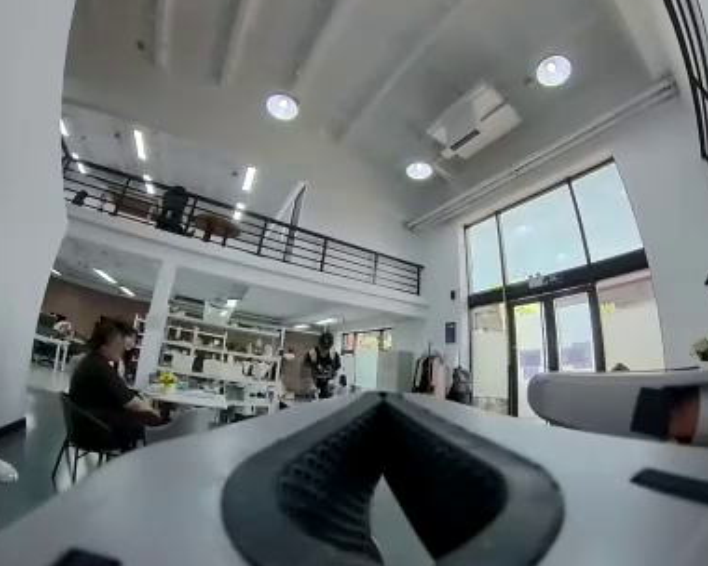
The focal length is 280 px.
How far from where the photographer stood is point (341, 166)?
18.342 ft

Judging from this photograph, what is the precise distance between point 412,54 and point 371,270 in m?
3.99

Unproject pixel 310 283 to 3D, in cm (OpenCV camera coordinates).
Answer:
(-73.0, 1.8, 467.6)

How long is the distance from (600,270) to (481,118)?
2.97 m

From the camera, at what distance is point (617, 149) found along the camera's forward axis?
9.599 feet

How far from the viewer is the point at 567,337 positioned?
3.55 meters

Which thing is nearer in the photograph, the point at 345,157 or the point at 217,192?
the point at 345,157

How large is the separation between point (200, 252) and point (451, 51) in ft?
15.66

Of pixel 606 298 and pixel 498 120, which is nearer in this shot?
pixel 606 298

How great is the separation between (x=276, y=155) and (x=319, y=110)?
1.17 m

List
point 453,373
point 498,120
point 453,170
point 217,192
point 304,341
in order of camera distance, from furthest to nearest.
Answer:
point 304,341
point 217,192
point 453,170
point 453,373
point 498,120

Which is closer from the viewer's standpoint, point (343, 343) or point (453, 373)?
point (453, 373)

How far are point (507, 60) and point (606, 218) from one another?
2898 mm

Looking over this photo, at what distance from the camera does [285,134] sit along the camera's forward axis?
4.96m

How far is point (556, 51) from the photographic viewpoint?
2.77 metres

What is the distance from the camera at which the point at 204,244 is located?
3.83 m

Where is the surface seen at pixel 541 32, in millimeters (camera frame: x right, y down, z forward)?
(2601, -3558, 2596)

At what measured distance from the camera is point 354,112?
470.6cm

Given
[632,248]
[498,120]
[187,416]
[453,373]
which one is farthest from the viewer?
[453,373]

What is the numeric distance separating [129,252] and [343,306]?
3928mm

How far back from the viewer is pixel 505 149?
4.47 metres

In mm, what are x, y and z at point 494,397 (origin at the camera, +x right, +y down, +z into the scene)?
(2381, 2016, 4344)

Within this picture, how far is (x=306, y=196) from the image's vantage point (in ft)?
17.58
